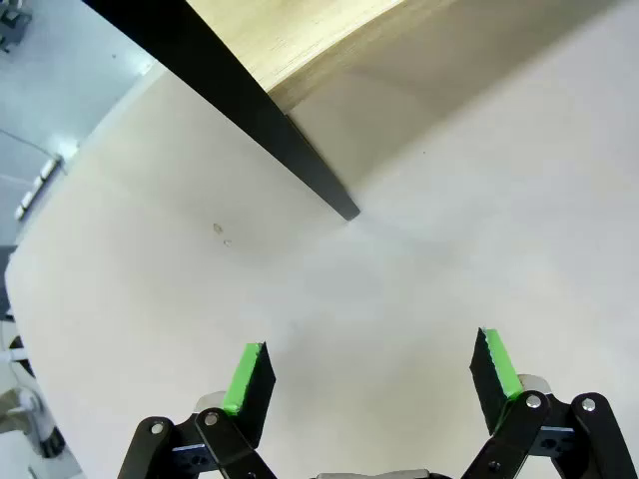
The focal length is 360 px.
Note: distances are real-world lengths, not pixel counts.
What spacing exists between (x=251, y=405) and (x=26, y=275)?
0.383 meters

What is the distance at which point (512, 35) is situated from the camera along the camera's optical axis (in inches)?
8.98

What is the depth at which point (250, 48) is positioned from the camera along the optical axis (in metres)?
0.272

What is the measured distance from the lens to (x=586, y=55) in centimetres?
21.2

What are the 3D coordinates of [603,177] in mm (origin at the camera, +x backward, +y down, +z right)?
(-204, -50, 207)

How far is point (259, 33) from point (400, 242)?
0.213 meters

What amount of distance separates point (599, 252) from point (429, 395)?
157mm

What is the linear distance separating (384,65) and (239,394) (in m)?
0.245

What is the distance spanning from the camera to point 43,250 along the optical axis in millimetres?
312

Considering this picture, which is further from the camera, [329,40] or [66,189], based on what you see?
[66,189]

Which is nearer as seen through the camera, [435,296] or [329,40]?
[435,296]

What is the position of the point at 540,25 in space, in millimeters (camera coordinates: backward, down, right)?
(-223, -184, 185)

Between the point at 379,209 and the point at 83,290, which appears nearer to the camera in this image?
the point at 379,209

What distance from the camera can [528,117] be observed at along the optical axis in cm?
22.1

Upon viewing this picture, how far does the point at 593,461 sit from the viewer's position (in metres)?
0.058

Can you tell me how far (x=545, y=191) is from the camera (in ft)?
0.704

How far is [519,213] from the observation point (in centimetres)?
21.8

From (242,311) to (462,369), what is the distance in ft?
0.521

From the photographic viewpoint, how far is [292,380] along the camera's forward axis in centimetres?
24.2

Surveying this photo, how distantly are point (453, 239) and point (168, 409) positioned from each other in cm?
25.9

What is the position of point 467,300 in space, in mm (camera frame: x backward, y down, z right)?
(-221, 36, 96)
